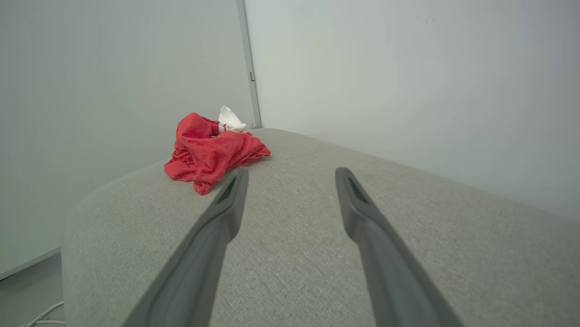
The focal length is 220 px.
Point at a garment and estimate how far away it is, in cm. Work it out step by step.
Location: (208, 155)
Opposite edges: (204, 194), (227, 131)
Span in the image = √((227 − 204)² + (194 − 131)²) = 67 px
Physical span ≈ 11.5 cm
Depth = focal length × physical span ÷ span in the image = 220 × 11.5 ÷ 67 = 37.8 cm
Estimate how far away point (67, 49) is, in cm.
53.8
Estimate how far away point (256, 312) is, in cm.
19.5
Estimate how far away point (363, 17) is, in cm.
54.4
